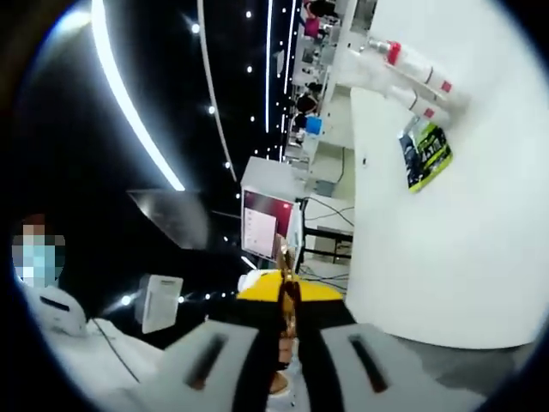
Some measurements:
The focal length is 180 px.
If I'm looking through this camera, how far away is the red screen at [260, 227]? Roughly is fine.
32 inches
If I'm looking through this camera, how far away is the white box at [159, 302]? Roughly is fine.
70 inches
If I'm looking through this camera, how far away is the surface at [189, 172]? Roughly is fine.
118 inches
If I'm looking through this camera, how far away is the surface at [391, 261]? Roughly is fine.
12 inches
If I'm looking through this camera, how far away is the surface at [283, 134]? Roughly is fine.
213 inches
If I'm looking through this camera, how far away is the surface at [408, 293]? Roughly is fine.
8 inches
